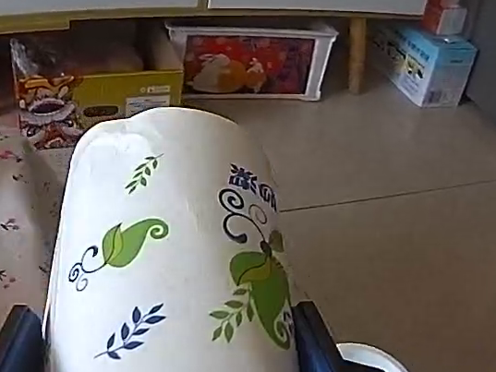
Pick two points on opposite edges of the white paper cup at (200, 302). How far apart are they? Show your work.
Actual size ≈ 4.9 cm
Opposite edges: (50, 278), (292, 317)
Size in the image = √((292 − 50)² + (317 − 278)²) = 245 px
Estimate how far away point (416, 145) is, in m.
1.034
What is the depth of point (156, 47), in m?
1.054
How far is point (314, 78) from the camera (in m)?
1.100
